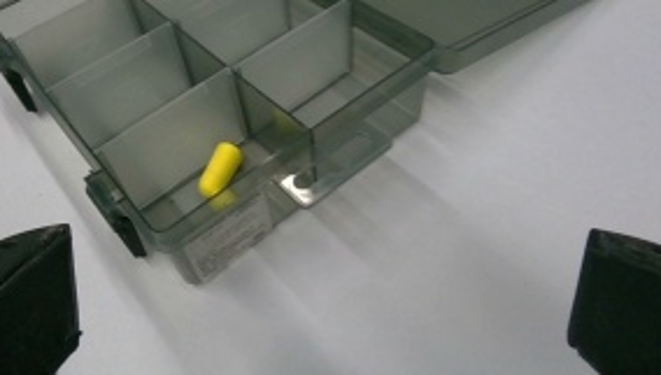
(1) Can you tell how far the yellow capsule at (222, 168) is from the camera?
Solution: I'd say 209 mm.
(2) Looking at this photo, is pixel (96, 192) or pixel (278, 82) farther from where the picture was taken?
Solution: The farther one is pixel (278, 82).
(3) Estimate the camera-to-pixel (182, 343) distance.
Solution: 175 mm or so.
